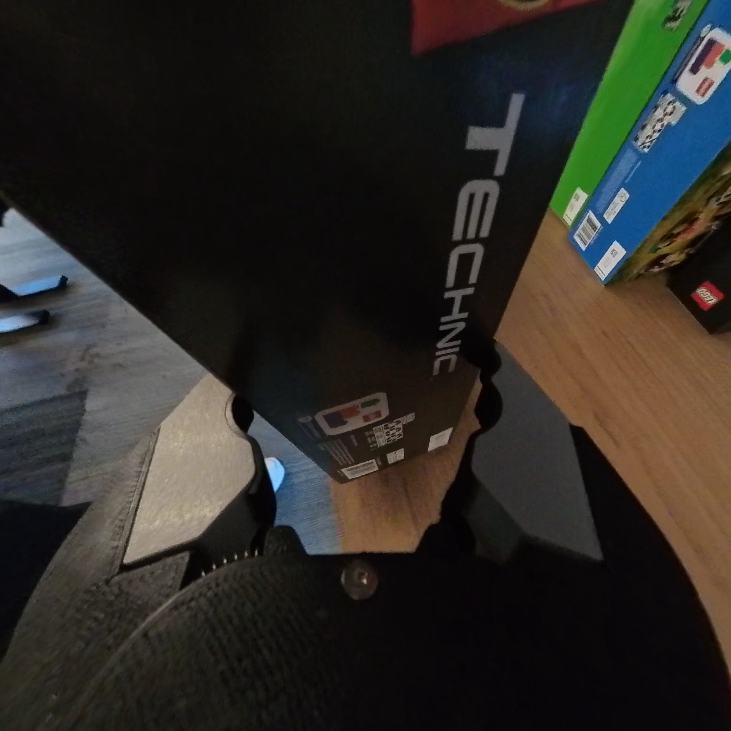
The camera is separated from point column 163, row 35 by four centimetres.
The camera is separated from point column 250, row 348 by eight centimetres.
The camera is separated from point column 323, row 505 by eighty-six centimetres.
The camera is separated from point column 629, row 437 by twenty-four centimetres.
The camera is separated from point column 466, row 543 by twenty centimetres.
